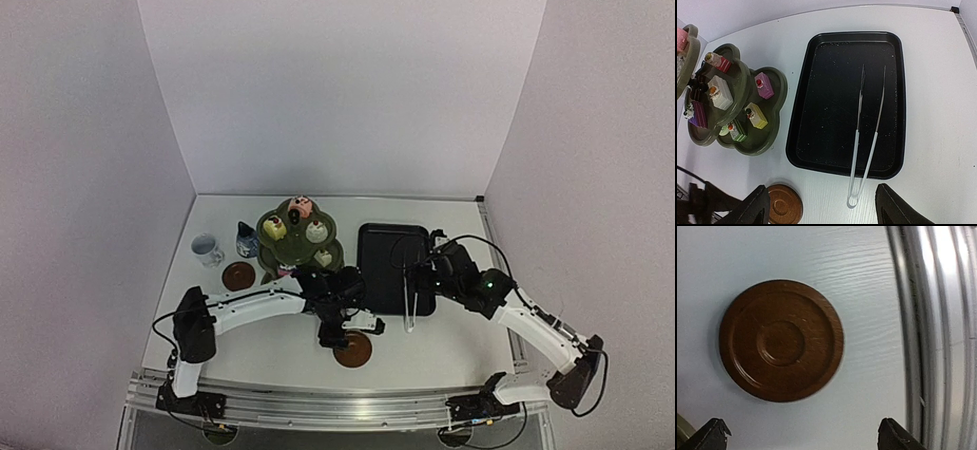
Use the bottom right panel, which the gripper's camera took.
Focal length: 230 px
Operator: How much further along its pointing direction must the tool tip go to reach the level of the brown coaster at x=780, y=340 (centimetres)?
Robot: 10.8 centimetres.
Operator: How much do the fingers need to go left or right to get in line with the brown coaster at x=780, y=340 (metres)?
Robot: 0.020 metres left.
